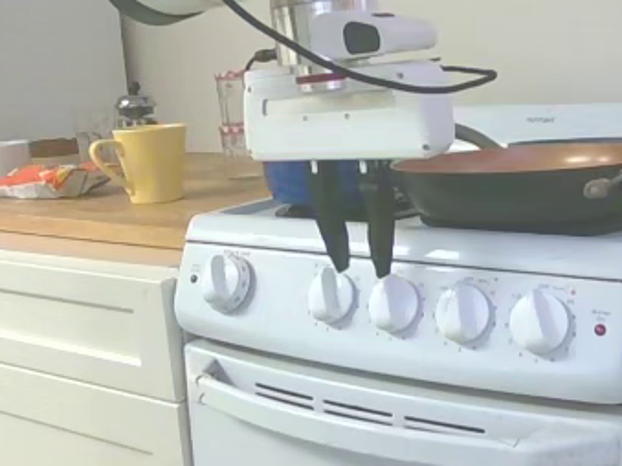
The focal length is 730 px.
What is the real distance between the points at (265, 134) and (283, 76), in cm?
5.8
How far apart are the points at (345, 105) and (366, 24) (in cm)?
7.4
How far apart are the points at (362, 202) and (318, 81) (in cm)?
10.4
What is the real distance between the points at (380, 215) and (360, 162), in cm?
4.7
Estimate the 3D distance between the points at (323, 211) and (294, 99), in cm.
9.8
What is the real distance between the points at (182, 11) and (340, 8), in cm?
11.6
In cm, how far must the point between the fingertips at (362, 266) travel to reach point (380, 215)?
5.7
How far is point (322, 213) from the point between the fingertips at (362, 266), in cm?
5.7
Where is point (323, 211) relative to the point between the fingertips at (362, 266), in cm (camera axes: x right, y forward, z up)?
-3.3, -0.2, 4.7
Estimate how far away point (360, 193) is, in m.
0.590
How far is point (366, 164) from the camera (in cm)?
58.1
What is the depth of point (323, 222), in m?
0.620
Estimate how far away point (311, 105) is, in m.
0.597
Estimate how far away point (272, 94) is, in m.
0.616
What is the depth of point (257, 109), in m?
0.629
